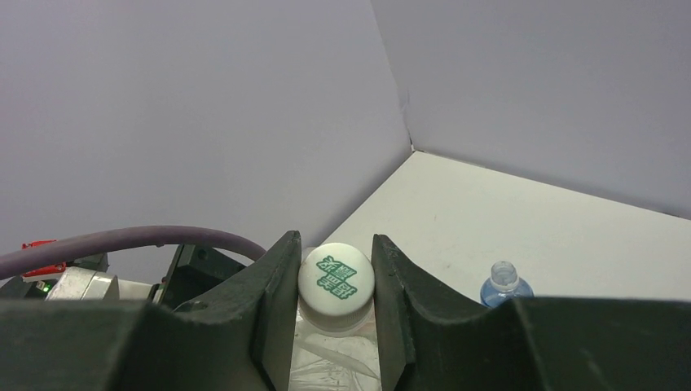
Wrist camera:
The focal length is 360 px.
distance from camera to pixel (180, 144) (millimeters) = 571
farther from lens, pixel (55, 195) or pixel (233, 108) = pixel (233, 108)
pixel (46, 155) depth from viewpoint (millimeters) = 461
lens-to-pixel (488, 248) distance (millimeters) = 680
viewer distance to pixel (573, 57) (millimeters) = 557
